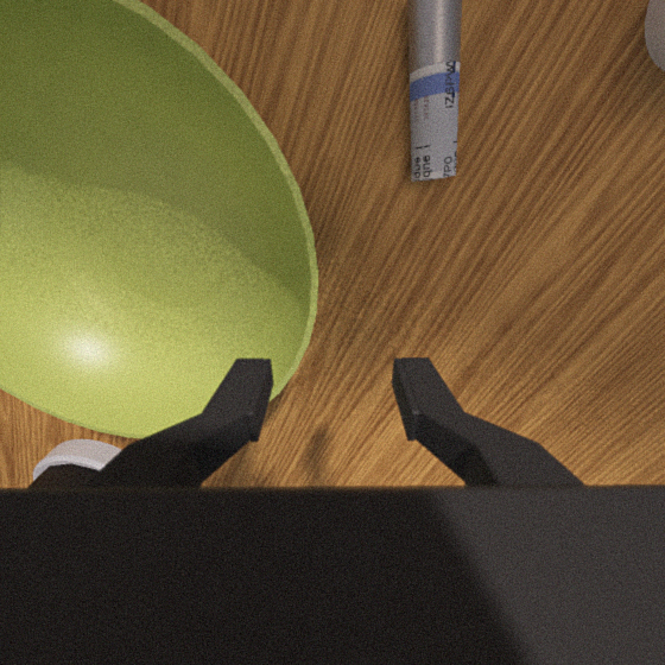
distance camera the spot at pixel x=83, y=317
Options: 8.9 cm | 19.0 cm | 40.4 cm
19.0 cm
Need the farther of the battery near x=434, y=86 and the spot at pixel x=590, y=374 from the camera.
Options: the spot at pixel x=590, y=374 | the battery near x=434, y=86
the spot at pixel x=590, y=374
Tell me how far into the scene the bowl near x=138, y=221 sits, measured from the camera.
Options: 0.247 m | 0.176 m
0.176 m
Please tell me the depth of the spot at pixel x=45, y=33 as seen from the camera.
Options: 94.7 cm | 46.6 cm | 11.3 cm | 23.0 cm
11.3 cm
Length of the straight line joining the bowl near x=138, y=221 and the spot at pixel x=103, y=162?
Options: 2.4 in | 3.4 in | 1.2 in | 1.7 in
1.2 in
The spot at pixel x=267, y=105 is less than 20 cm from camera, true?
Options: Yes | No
Yes
